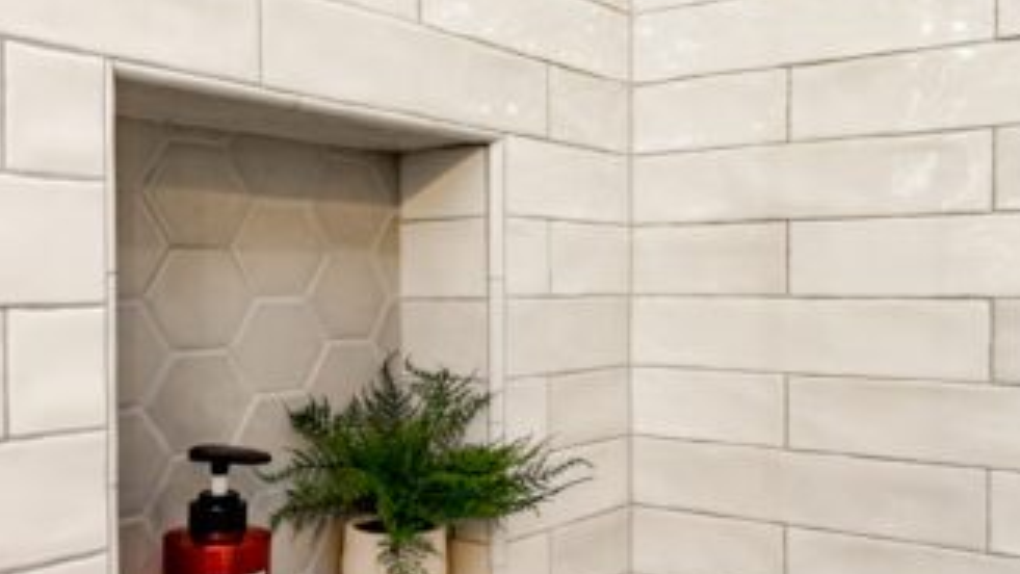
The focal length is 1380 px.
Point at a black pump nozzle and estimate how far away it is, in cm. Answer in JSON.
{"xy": [223, 497], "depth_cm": 105.8}
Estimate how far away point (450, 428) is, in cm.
125.9
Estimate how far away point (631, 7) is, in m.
1.453
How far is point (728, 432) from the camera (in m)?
1.398
